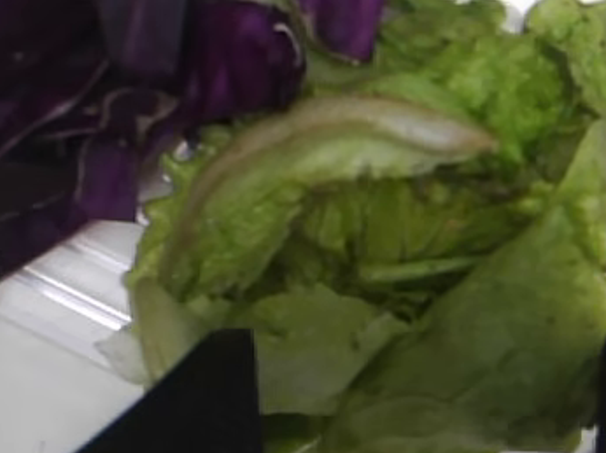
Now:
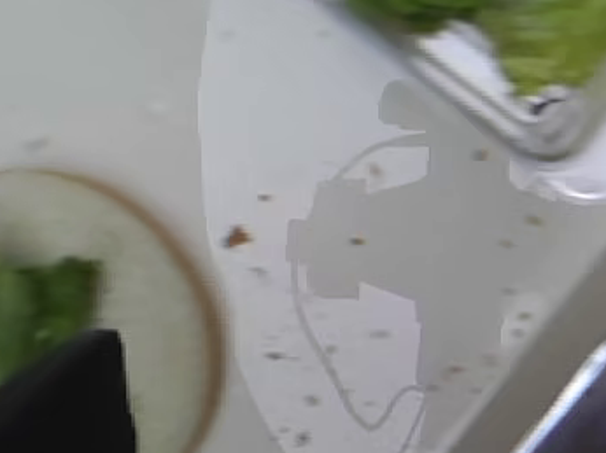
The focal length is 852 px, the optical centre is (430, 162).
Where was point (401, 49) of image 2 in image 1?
hidden
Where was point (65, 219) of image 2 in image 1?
out of view
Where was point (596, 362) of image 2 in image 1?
out of view
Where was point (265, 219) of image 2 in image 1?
out of view
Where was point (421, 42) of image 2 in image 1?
hidden
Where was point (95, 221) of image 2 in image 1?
out of view
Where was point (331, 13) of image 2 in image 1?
hidden
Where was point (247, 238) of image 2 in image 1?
out of view
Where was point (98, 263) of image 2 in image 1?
out of view
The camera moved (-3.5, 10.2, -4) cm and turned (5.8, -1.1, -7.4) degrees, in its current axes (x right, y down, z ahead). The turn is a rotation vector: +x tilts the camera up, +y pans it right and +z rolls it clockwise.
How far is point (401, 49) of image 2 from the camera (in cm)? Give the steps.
Same point in image 1: hidden, so can't triangulate
Depth ~ 21.9 cm
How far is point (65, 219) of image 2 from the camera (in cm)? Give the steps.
Same point in image 1: out of view, so can't triangulate
Depth ~ 21.3 cm
